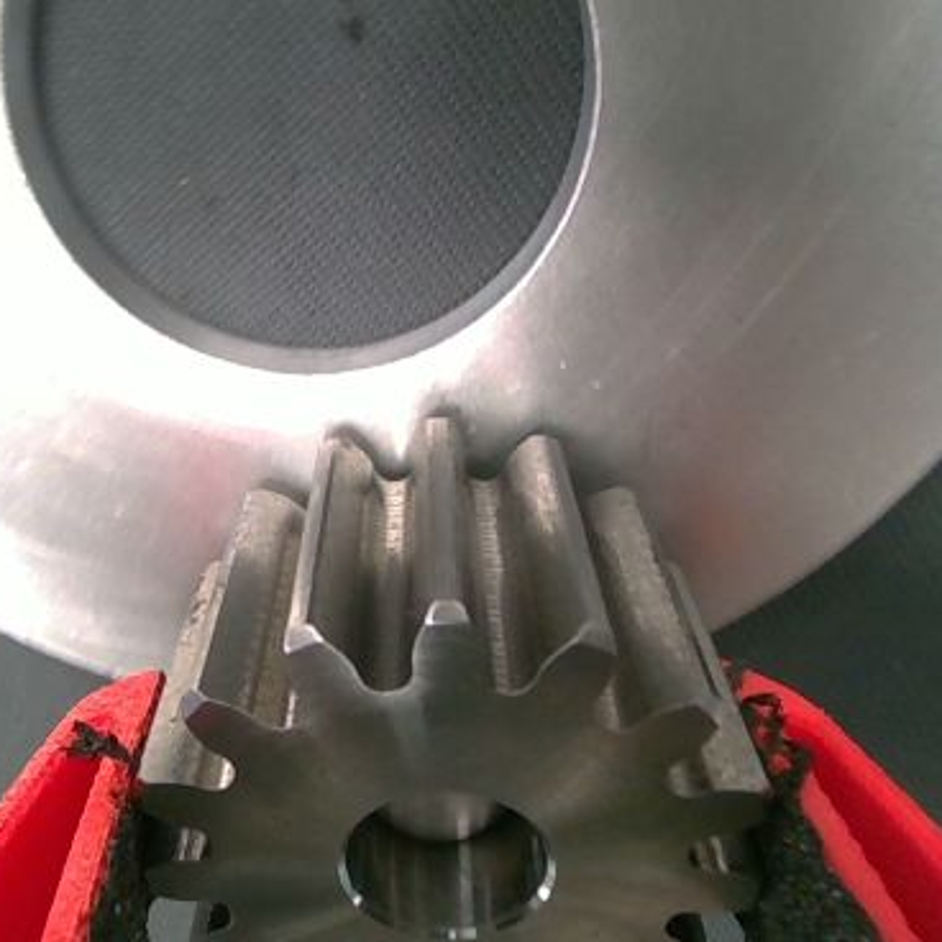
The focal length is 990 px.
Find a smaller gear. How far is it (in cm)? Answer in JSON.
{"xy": [449, 822], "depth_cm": 8.3}
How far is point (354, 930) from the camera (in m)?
0.080
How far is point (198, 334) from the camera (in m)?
0.102
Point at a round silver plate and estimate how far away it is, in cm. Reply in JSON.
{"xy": [797, 223], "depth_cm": 8.9}
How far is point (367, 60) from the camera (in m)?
0.091
